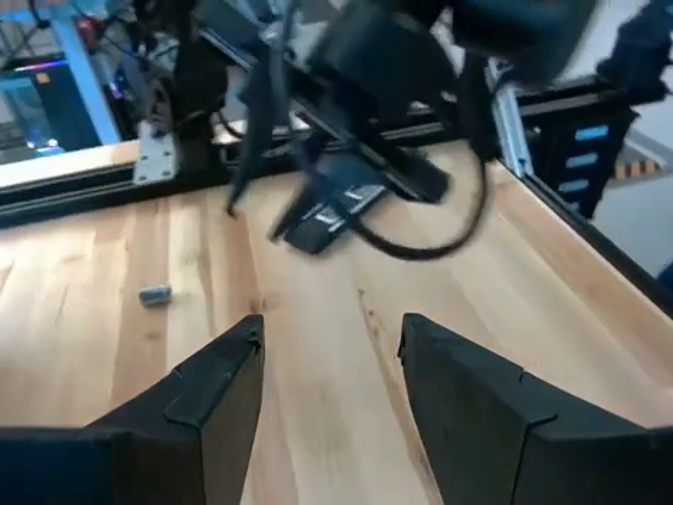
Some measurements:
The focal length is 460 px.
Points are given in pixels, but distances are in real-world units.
[request] Now find how far the spot at pixel <366, 143> is from the spot at pixel <299, 421>.
[reply] approx 19.9 centimeters
[request] How far does the spot at pixel <75, 150> lie from the point of view of this shot?
[reply] Depth: 215.5 centimeters.
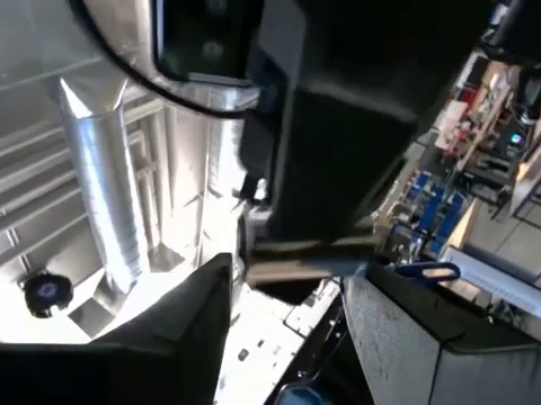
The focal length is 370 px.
[request] Now find how far the spot at pixel <60, 284> is from the spot at pixel <51, 235>.
[reply] approx 45.5 centimeters
[request] How far does the spot at pixel <390, 349> lie from the point of view of this shot?
[reply] Depth: 7.6 centimeters.
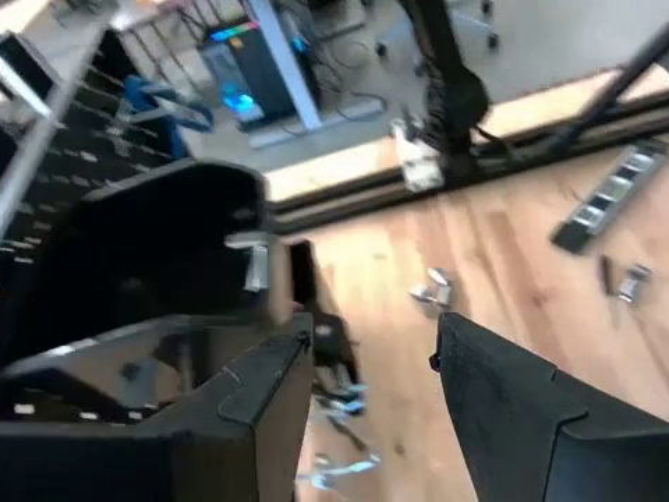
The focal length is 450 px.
[request] Now find how far the spot at pixel <229, 81> is from the spot at pixel <233, 31>.
[reply] approx 28.6 centimeters
[request] How far does the spot at pixel <233, 31> lie from the point of view of this shot?
[reply] Depth: 221.8 centimeters.
